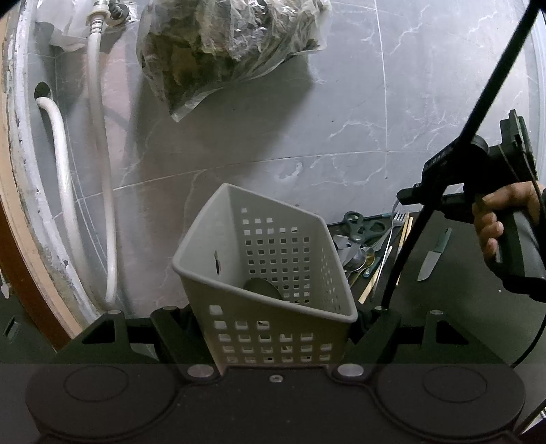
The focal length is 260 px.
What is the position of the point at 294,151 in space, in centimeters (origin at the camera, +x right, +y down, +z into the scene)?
(3.6, -12.0, 42.6)

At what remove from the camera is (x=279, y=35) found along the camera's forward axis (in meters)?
0.238

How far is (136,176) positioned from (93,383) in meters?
0.418

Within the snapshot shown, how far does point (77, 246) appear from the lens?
0.750 feet

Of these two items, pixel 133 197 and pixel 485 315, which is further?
pixel 133 197

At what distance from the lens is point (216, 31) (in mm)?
206

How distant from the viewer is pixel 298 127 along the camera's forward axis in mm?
410

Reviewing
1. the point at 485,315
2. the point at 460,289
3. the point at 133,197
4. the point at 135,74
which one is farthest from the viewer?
the point at 133,197

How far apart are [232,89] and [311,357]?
15.24 inches

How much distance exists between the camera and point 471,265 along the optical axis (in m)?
0.318

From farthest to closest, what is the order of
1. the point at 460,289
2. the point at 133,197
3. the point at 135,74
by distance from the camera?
the point at 133,197
the point at 135,74
the point at 460,289

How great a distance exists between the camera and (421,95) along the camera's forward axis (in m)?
0.409

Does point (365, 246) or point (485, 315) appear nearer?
point (485, 315)

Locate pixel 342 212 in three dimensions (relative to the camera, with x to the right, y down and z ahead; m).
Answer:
(0.134, -0.019, 0.487)

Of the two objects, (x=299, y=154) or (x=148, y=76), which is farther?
(x=299, y=154)

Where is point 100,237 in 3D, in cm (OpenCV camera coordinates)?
(-34.4, 2.6, 42.6)

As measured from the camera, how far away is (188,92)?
257 mm

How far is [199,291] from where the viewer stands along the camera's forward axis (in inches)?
3.92

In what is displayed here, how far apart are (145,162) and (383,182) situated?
445 millimetres

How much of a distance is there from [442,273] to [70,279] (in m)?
0.618

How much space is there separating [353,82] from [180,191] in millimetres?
359

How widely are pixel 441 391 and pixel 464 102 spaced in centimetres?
64.1

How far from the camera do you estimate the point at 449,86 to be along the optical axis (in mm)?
404
